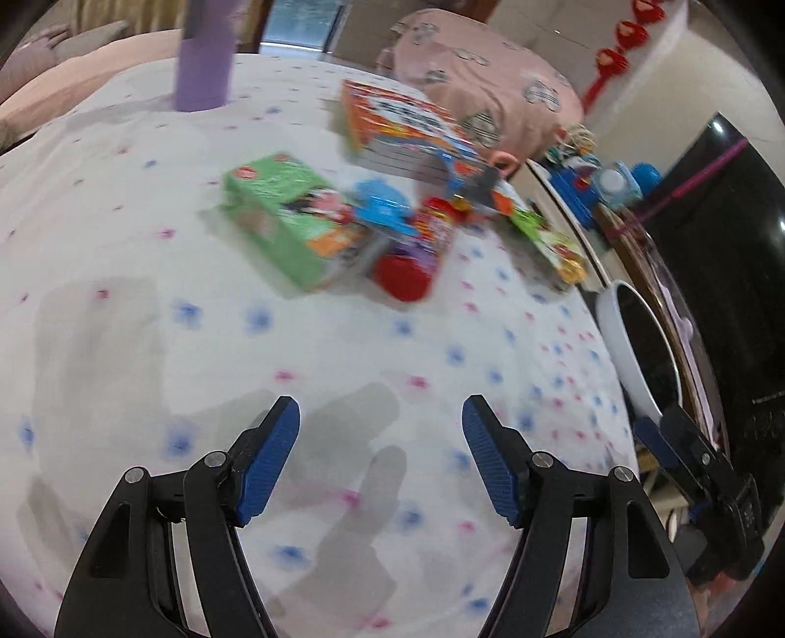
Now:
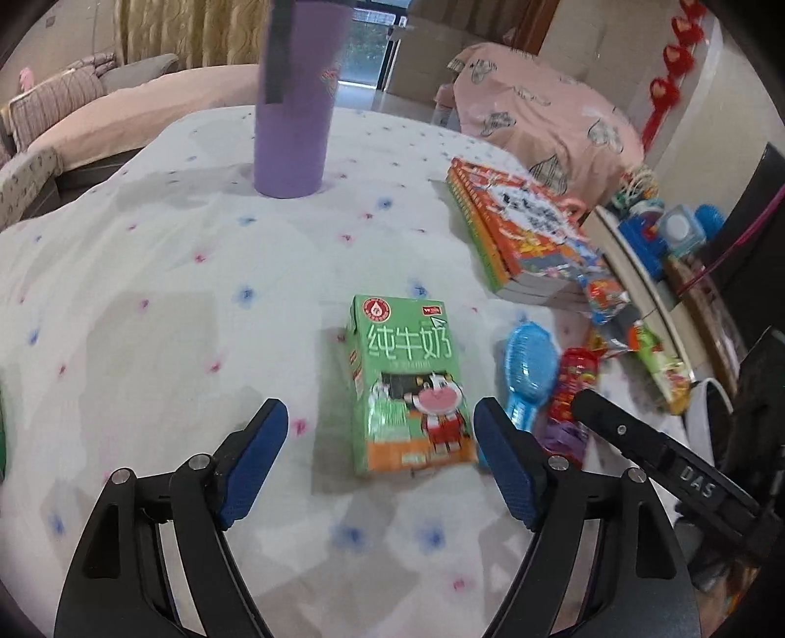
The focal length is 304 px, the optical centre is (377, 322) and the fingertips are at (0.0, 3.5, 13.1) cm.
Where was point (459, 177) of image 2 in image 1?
[345, 92]
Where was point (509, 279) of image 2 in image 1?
[364, 148]
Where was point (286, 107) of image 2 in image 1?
[199, 41]
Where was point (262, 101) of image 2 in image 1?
[182, 39]
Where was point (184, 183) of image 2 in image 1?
[118, 110]
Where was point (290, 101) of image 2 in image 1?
[202, 36]
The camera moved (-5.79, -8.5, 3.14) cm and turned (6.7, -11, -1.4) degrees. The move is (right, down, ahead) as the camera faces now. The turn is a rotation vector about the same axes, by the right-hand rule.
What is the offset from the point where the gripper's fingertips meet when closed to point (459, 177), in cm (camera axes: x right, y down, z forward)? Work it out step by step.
Same point in image 1: (345, 92)
Lens distortion: too large to triangulate
Estimated depth ≈ 26.8 cm
Right of the camera ≈ 8.1 cm
Down from the camera ≈ -14.4 cm
From the fingertips = (right, down, depth) − fingertips = (8.1, -14.4, 26.8) − (0.0, 3.5, 13.1) = (8.1, -17.9, 13.7) cm
Would the fingertips close on that exact spot? no
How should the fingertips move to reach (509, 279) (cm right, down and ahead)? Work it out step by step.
Same point in image 1: (364, 148)
Lens distortion: too large to triangulate
Estimated depth ≈ 20.0 cm
Right of the camera ≈ 9.4 cm
Down from the camera ≈ -3.1 cm
From the fingertips = (right, down, depth) − fingertips = (9.4, -3.1, 20.0) − (0.0, 3.5, 13.1) = (9.4, -6.6, 6.9) cm
Would the fingertips close on that exact spot? no
